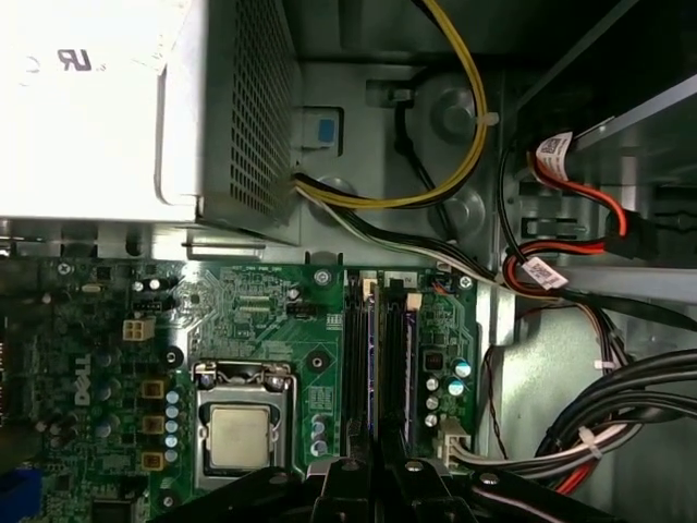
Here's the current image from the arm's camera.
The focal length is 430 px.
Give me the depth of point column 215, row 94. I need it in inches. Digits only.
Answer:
3.3
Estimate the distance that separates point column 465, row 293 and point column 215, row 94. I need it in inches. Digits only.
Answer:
6.6
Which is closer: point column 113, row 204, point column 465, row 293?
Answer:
point column 113, row 204
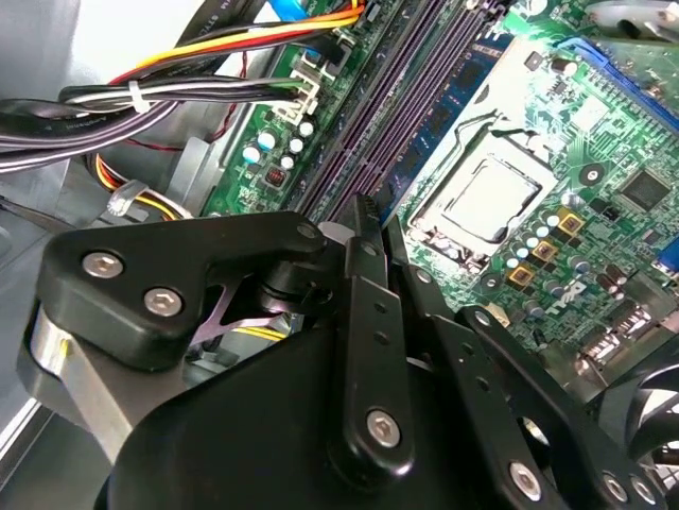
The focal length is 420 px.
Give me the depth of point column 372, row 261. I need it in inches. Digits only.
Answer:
5.1
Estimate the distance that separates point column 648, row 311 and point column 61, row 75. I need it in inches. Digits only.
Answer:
13.2
